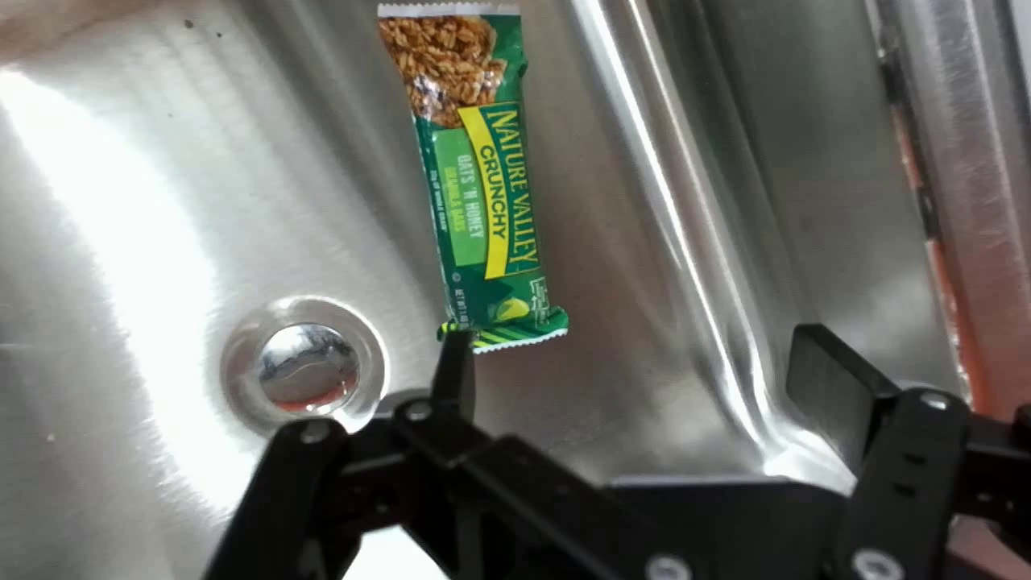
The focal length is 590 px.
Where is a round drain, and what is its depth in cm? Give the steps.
Position in the image: (302, 357)
Opposite edges: (221, 365), (384, 363)
Apparent size = √((384 − 221)² + (365 − 363)²) = 163 px
Physical size ≈ 6.7 cm
Distance from the camera = focal length × physical size / apparent size = 590 × 6.7 / 163 = 24.3 cm
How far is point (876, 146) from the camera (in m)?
0.172
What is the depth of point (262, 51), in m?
0.224
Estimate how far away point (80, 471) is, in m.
0.246
